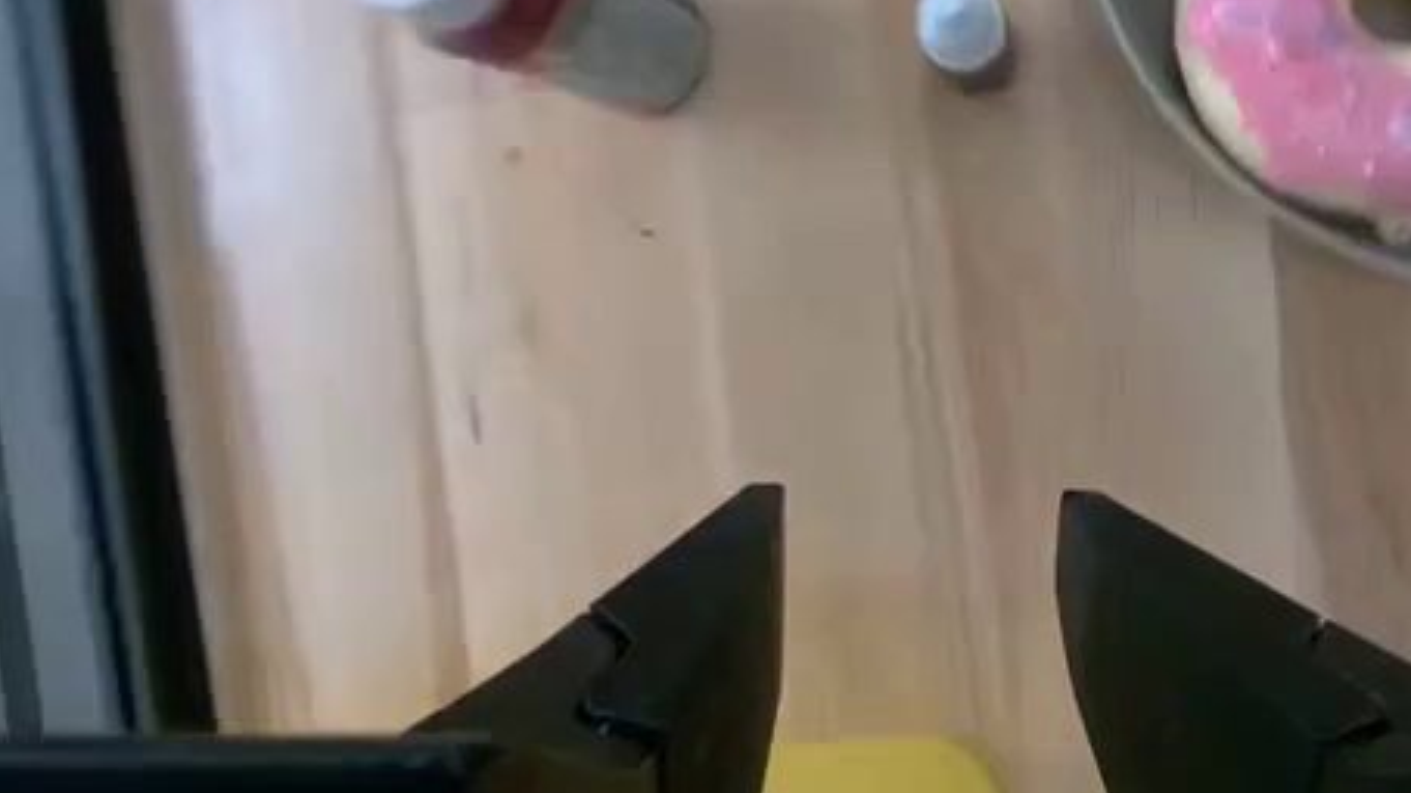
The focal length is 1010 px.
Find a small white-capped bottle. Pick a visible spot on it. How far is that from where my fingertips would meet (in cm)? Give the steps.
Where the fingertips would meet: at (940, 542), depth: about 11.0 cm
Small white-capped bottle: at (961, 23), depth: about 20.0 cm
Forward = object depth - fingertip depth = 20.0 - 11.0 = 9.0 cm
Right of the fingertips: about 1.3 cm
Down from the fingertips: about -8.7 cm
Straight-line distance = sqrt(forward^2 + right^2 + down^2) = sqrt(9.0^2 + 1.3^2 + (-8.7)^2) = 12.6 cm
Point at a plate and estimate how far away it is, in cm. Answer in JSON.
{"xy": [1157, 63], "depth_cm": 20.5}
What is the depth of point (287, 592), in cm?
30.3
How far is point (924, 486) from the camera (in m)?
0.25
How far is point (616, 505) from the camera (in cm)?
27.2
